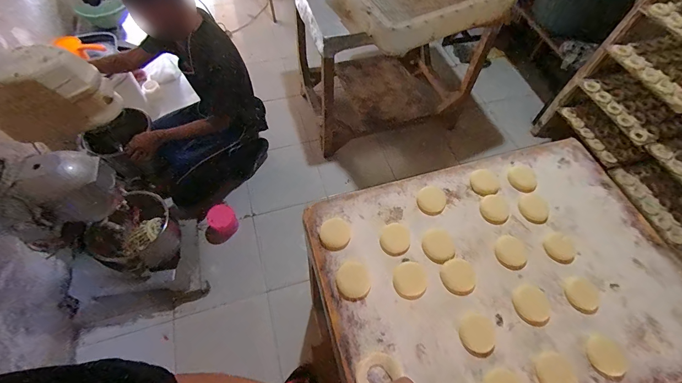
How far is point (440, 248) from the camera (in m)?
0.536
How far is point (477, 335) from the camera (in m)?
0.474
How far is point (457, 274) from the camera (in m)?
0.514
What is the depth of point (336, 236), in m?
0.545
